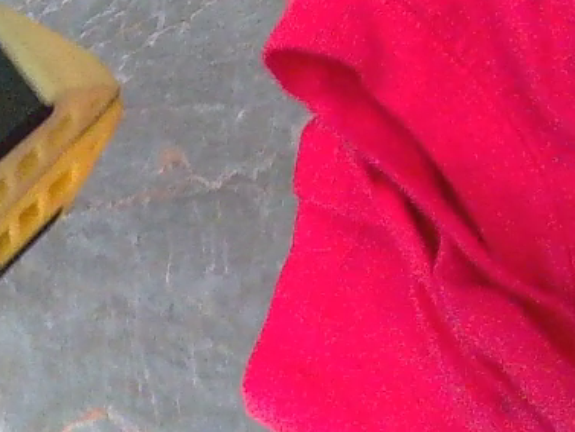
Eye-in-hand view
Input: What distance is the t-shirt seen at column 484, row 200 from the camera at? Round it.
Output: 0.17 m.
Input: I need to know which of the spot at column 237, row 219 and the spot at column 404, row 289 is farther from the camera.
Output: The spot at column 237, row 219.
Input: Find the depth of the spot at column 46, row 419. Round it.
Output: 0.36 m.
